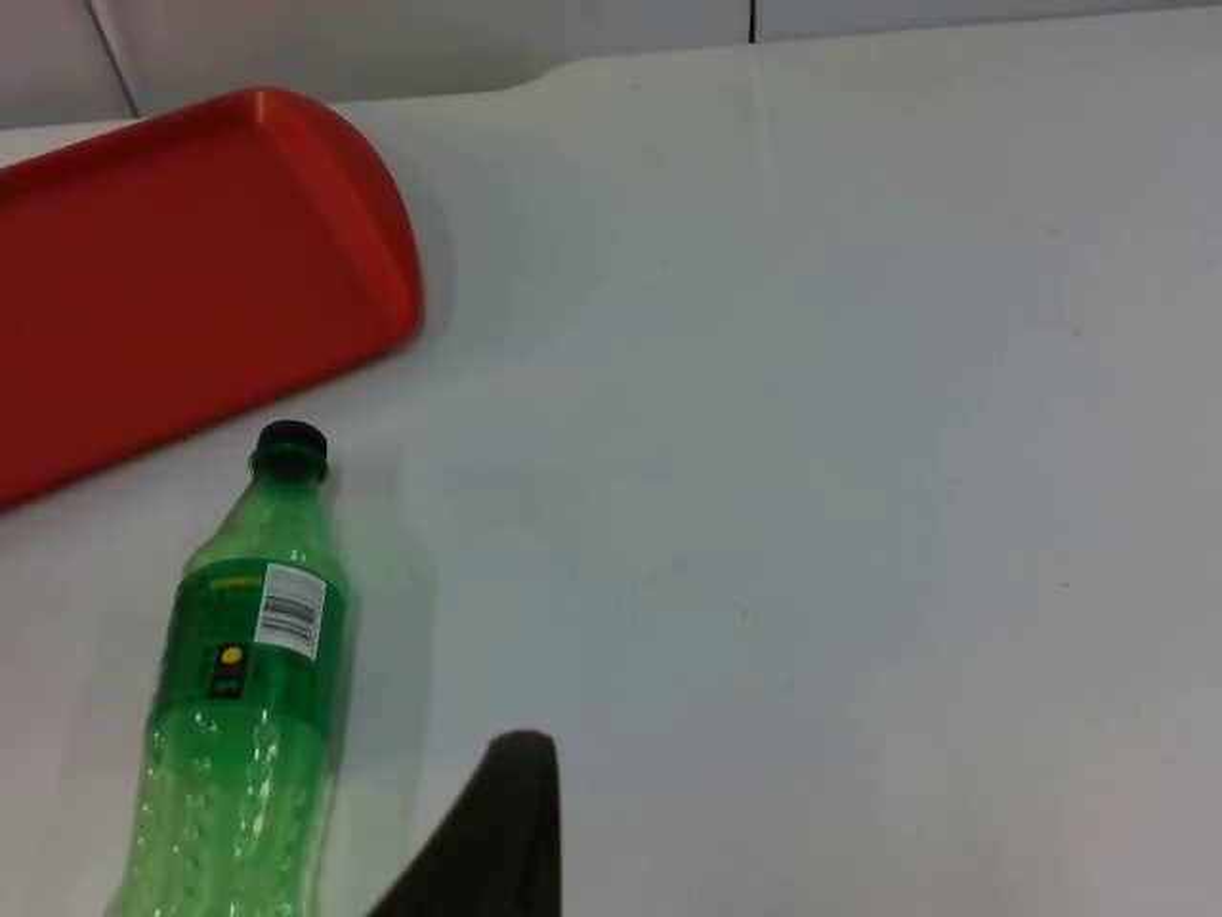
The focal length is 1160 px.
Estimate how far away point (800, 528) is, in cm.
48.7
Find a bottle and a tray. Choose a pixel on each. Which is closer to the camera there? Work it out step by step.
Bottle: pixel (235, 778), depth: about 37.8 cm
Tray: pixel (210, 256), depth: about 62.6 cm
Compare the depths: 37.8 < 62.6
Answer: bottle
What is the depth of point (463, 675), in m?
0.45
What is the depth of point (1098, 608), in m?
0.45
